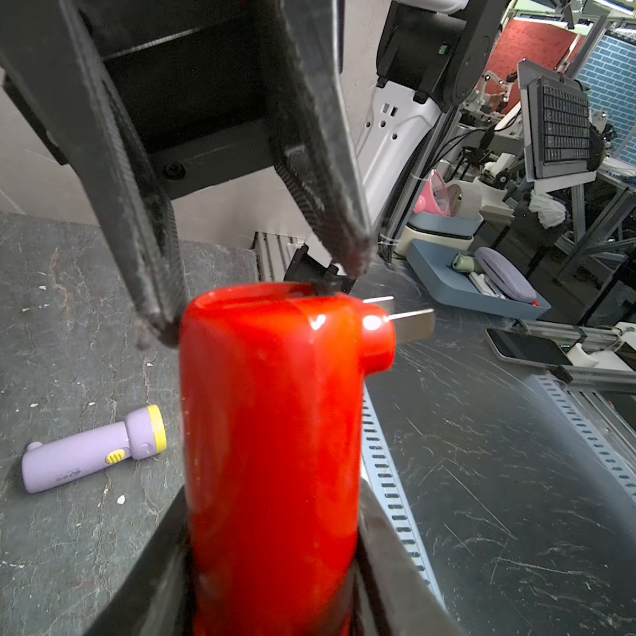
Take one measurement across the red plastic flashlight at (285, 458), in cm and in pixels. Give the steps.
Physical size ≈ 3.2 cm
Edge pixels: (185, 460), (360, 457)
Size in the image = √((360 - 185)² + (460 - 457)²) = 175 px
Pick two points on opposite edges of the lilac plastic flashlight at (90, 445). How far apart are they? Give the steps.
Physical size ≈ 3.7 cm
Edge pixels: (86, 431), (99, 470)
Size in the image = √((99 - 86)² + (470 - 431)²) = 41 px
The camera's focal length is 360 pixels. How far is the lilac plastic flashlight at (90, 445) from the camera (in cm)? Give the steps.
Distance = focal length · physical size / size in the image = 360 · 3.7 / 41 = 32.5 cm
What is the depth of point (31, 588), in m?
0.277
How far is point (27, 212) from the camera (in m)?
0.695
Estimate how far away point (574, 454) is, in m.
0.501
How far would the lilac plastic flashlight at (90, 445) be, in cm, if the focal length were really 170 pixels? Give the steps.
Distance = focal length · physical size / size in the image = 170 · 3.7 / 41 = 15.3 cm
